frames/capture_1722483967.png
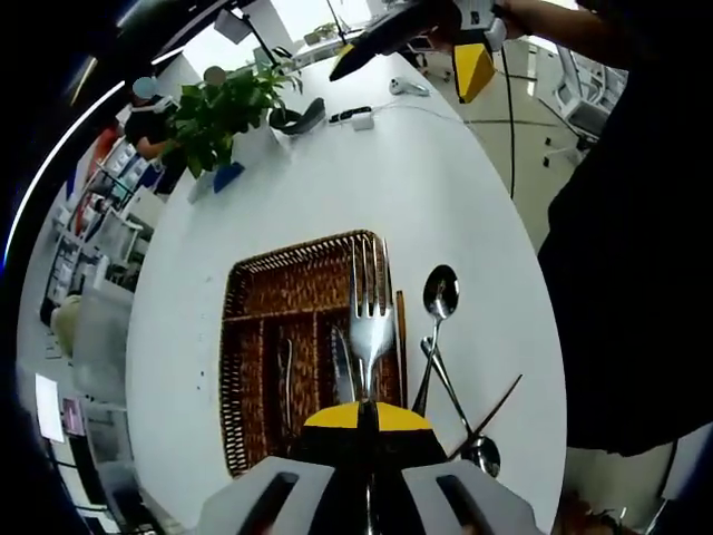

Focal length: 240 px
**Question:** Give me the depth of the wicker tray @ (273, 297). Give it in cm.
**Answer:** 35.0

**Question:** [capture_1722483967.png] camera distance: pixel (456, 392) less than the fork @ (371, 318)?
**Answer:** No

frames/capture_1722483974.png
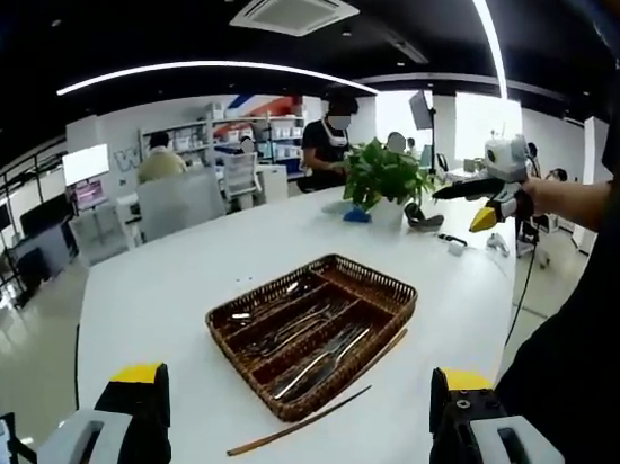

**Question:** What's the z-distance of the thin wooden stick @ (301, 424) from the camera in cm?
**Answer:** 24.2

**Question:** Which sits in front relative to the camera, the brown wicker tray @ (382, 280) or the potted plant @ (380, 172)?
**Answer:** brown wicker tray

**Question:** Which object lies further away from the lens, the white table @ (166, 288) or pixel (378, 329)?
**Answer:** white table @ (166, 288)

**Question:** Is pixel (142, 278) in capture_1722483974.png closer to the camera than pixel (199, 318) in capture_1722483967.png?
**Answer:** No

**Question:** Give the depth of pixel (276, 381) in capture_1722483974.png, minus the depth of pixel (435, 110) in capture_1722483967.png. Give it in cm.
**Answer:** -13.5

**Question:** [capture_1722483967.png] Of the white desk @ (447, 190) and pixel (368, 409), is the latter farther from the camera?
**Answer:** No

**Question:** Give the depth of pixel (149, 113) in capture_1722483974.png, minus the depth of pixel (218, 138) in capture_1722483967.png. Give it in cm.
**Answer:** 305.3

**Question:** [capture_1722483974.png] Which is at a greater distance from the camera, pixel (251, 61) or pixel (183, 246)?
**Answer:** pixel (251, 61)

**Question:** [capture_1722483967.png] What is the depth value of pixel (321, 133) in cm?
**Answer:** 50.9

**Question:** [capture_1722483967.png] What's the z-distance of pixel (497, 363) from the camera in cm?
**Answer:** 24.5

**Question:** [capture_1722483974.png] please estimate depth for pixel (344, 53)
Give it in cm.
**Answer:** 340.3

